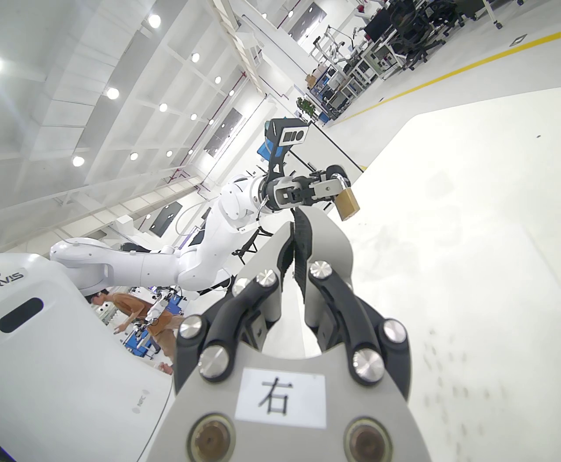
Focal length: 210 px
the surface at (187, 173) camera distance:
599.5 centimeters
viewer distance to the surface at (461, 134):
38.6 centimeters
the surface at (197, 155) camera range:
593.9 centimeters
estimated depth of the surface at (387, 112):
314.2 centimeters
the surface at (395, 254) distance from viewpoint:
34.7 centimeters
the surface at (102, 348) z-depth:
35.2 centimeters
